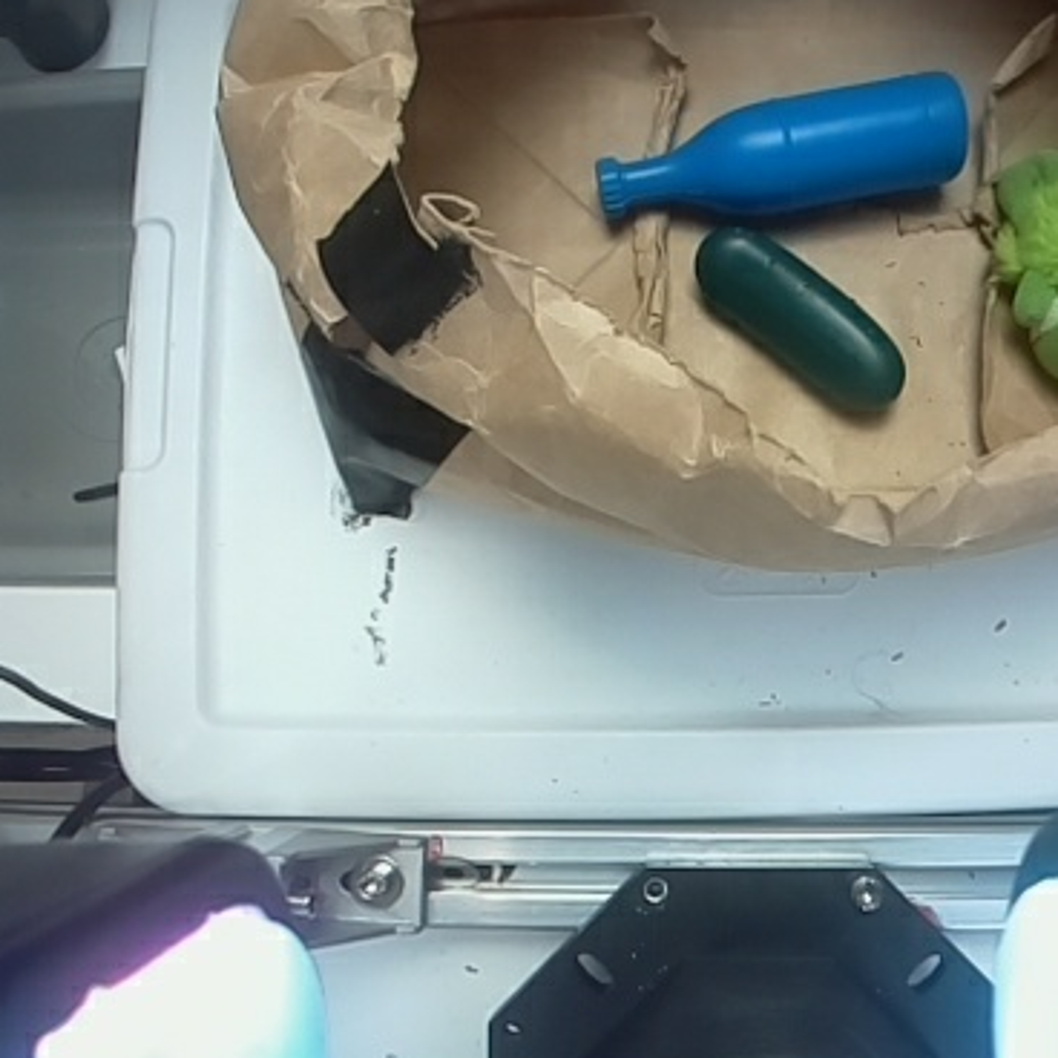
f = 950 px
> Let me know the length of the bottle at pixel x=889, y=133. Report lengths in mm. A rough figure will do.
109 millimeters.
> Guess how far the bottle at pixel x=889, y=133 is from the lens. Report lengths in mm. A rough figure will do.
271 millimeters.
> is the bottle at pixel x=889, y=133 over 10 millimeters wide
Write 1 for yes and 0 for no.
1
